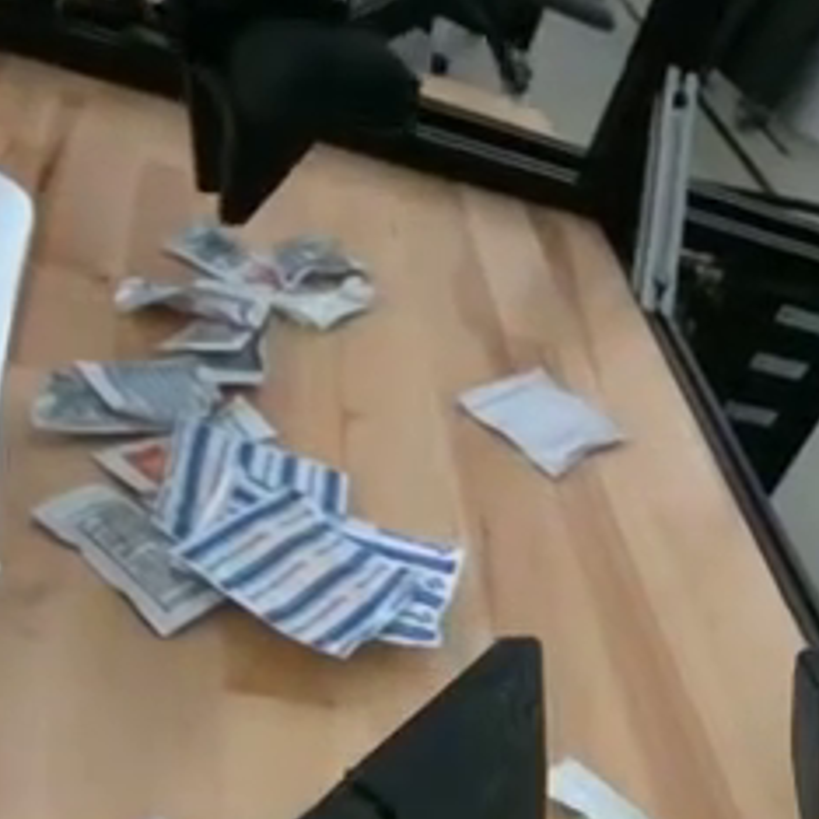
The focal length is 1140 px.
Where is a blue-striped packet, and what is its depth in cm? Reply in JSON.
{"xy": [309, 579], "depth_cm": 36.2}
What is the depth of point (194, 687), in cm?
32.6
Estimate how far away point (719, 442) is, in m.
0.57
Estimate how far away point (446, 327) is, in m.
0.55
